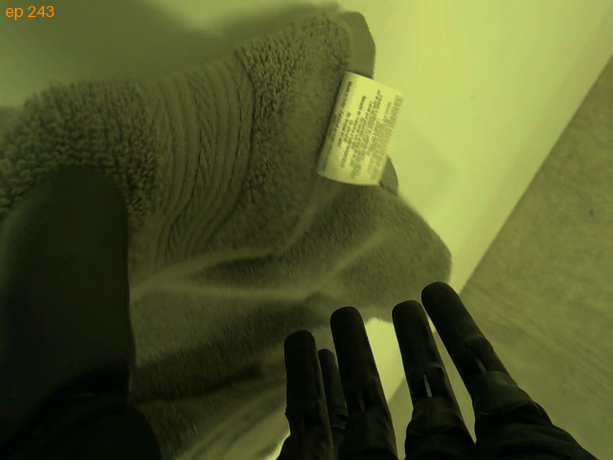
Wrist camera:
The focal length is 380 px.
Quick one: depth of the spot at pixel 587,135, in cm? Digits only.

59.6

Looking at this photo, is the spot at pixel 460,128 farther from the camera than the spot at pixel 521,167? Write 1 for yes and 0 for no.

0

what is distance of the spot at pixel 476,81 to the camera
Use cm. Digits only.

34.1

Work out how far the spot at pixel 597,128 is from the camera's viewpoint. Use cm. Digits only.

58.9

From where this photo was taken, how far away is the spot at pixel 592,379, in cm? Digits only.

57.5

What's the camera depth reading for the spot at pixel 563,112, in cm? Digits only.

56.4

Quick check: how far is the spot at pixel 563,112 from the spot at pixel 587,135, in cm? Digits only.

7.4

